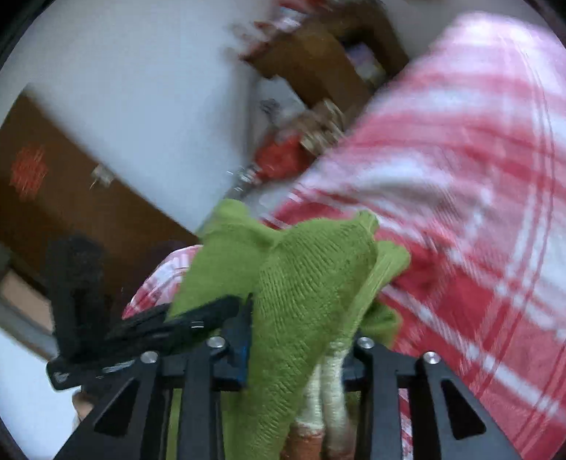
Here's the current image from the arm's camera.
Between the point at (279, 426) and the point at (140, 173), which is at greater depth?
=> The point at (140, 173)
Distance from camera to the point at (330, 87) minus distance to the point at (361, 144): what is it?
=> Approx. 88.9 centimeters
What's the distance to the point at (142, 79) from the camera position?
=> Approx. 100.5 centimeters
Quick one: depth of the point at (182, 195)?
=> Approx. 146.9 centimeters
